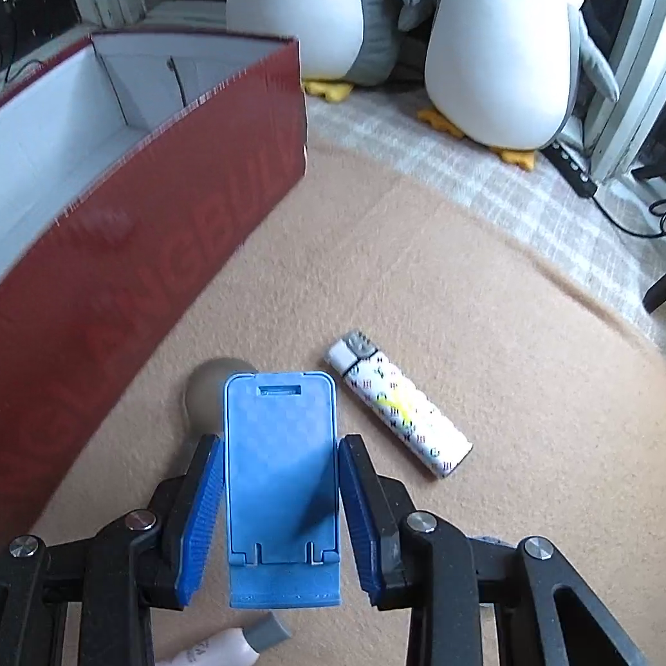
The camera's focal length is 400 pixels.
**I need the blue phone stand at pixel (282,476) at the patterned lighter at pixel (397,405). Do I move it left or right in the picture?**
right

**Does moving the grey spoon at pixel (211,389) to where the blue phone stand at pixel (282,476) is mean moving it farther from the camera or closer to the camera?**
closer

**Is the patterned lighter at pixel (397,405) narrower than a width of 1 cm? Return a boolean.**
false

**Is the patterned lighter at pixel (397,405) found to the left or right of the white tube at pixel (214,659) in this wrist-cam image?**
right

